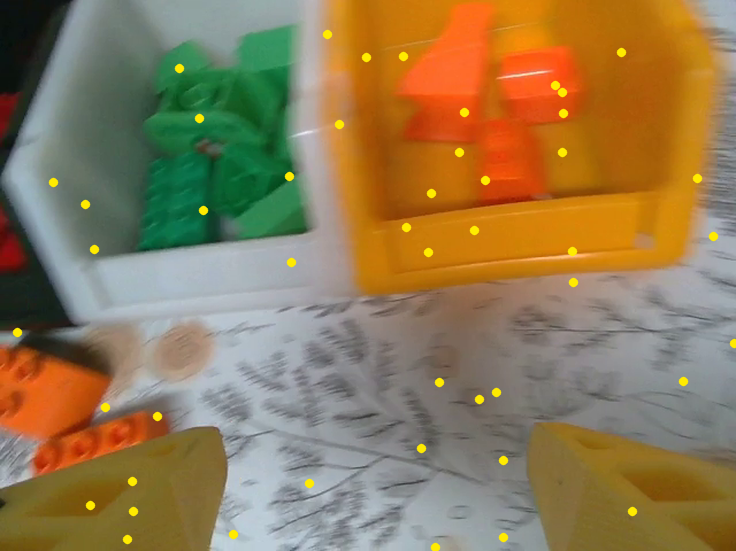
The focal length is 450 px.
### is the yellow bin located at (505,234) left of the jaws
no

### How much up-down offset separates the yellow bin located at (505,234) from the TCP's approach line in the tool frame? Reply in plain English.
About 1.8 centimetres up.

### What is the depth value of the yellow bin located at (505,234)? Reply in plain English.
Its depth is about 15.8 centimetres.

